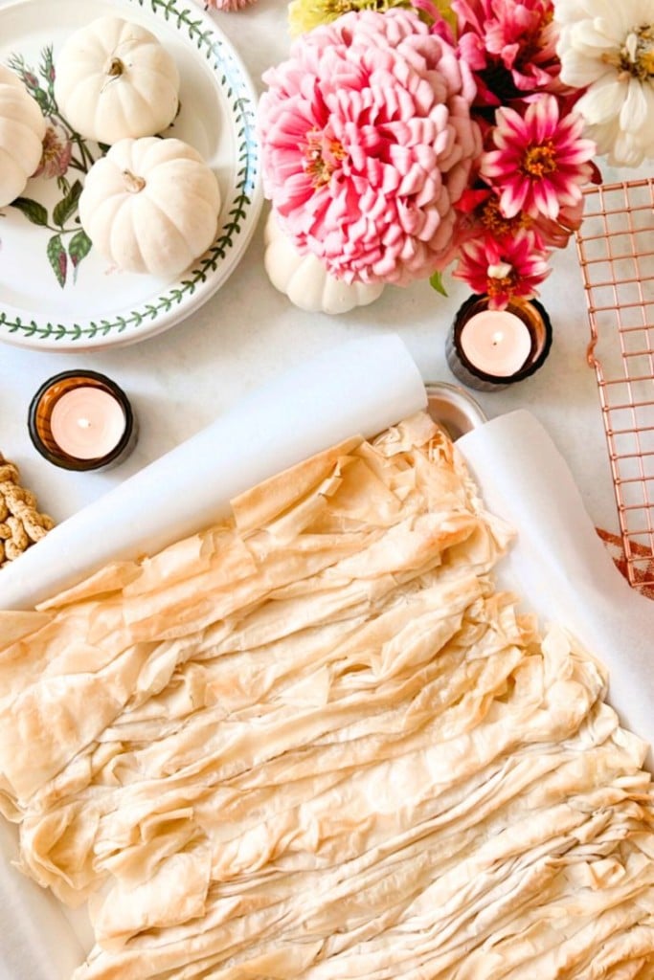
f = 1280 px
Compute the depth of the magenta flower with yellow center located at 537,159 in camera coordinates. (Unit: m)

0.503 m.

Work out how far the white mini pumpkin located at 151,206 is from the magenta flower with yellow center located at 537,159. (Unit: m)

0.249 m.

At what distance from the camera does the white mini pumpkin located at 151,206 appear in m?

0.678 m.

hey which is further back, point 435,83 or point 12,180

Point 12,180.

